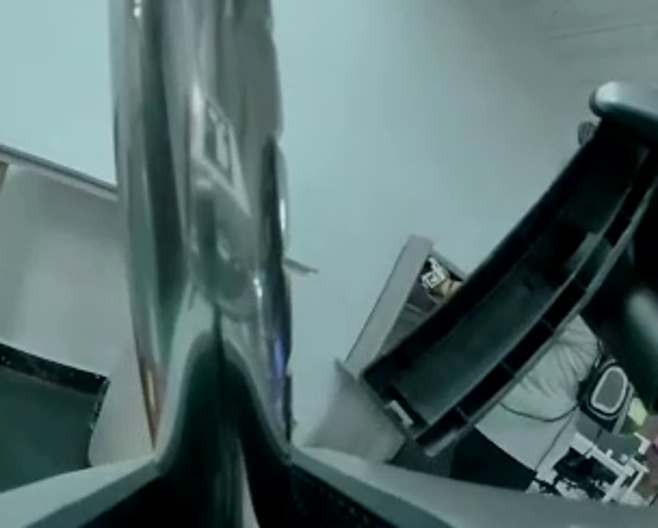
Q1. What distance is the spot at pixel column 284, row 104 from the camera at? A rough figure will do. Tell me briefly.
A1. I'd estimate 109 cm.

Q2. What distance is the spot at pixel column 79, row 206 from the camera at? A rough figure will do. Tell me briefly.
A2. I'd estimate 80 cm.

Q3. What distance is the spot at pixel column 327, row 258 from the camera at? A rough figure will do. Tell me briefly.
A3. I'd estimate 130 cm.

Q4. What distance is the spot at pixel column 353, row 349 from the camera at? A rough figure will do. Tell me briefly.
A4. I'd estimate 146 cm.

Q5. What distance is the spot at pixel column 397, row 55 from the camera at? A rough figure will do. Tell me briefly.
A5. I'd estimate 128 cm.

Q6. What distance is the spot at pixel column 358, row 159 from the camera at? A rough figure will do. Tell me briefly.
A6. I'd estimate 128 cm.

